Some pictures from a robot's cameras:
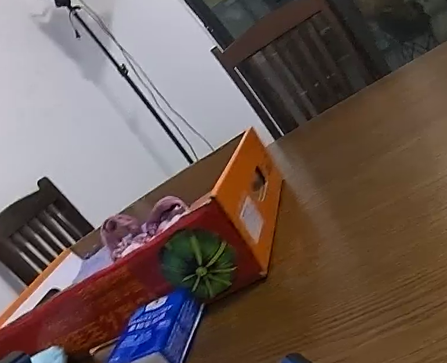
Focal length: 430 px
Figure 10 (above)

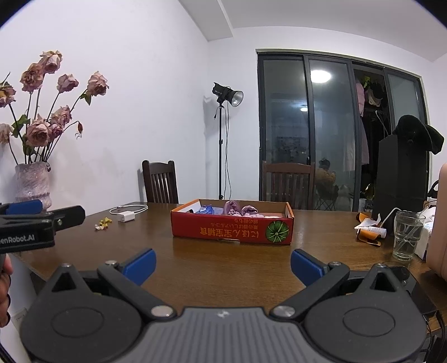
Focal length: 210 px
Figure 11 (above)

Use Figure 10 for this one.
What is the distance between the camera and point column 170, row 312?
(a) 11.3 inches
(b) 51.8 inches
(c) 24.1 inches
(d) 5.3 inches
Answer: (a)
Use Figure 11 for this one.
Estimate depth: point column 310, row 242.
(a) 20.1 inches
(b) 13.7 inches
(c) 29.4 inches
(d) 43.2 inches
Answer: (a)
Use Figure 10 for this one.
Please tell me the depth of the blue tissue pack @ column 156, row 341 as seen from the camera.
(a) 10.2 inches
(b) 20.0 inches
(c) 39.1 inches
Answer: (a)
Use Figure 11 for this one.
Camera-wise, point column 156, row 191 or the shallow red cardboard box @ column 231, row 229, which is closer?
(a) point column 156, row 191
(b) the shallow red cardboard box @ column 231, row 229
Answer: (b)
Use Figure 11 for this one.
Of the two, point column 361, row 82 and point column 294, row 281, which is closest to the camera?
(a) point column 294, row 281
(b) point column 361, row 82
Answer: (a)
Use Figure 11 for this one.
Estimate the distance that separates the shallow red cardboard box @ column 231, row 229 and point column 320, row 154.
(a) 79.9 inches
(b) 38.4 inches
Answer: (a)
